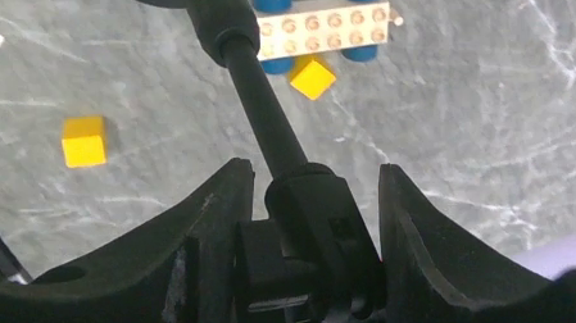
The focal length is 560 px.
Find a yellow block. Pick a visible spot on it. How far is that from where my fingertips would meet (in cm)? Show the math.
Where the fingertips would meet: at (314, 168), depth ≈ 14.9 cm
Yellow block: at (82, 132), depth ≈ 38.1 cm
Forward = object depth - fingertip depth = 38.1 - 14.9 = 23.2 cm
Right of the fingertips ≈ -16.8 cm
Down from the fingertips ≈ 0.5 cm
Straight-line distance = √(forward² + right² + down²) = √(23.2² + (-16.8)² + 0.5²) = 28.6 cm
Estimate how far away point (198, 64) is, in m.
0.400
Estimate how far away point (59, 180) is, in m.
0.418
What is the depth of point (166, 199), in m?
0.458
